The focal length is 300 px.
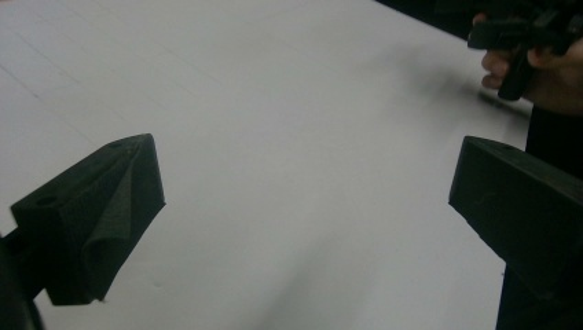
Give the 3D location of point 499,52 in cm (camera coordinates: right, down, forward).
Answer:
(22.7, -12.2, 32.2)

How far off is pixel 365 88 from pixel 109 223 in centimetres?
31.1

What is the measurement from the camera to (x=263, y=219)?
0.644 ft

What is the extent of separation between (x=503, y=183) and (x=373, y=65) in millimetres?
331

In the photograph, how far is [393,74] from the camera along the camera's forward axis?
14.53 inches

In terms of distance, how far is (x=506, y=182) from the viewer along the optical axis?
7.3 centimetres

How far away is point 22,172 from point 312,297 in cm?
19.2

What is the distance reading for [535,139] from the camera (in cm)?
33.7

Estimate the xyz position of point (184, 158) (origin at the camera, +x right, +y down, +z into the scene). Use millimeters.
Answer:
(-77, -5, 215)

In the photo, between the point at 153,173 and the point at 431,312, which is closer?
the point at 153,173

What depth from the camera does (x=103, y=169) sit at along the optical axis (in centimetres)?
6.6

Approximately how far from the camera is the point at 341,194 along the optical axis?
225mm

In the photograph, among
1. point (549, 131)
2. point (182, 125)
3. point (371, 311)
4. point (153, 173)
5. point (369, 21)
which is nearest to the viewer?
point (153, 173)

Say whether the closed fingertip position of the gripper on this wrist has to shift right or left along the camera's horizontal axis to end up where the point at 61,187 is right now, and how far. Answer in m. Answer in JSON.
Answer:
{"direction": "left", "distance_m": 0.051}

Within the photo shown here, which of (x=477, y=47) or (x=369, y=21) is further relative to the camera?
(x=369, y=21)

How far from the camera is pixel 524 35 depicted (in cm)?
25.5

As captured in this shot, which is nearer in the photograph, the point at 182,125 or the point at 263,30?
the point at 182,125

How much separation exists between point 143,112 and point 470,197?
0.234 meters

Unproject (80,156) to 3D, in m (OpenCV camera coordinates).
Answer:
(-0.141, -0.006, 0.198)

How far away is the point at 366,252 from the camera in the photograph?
196 mm

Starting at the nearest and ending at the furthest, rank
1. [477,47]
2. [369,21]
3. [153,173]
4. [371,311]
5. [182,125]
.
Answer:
1. [153,173]
2. [371,311]
3. [182,125]
4. [477,47]
5. [369,21]

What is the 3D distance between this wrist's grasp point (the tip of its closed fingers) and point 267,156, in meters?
0.129

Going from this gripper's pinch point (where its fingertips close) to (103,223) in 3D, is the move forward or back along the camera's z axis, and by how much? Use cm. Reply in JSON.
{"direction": "back", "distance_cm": 4.4}

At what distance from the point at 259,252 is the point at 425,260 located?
0.372 ft

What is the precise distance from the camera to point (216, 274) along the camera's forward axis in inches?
6.56

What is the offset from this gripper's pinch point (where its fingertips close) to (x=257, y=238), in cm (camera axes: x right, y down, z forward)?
(-2.6, 5.0, 7.9)

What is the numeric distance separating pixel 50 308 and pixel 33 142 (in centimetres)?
11.7
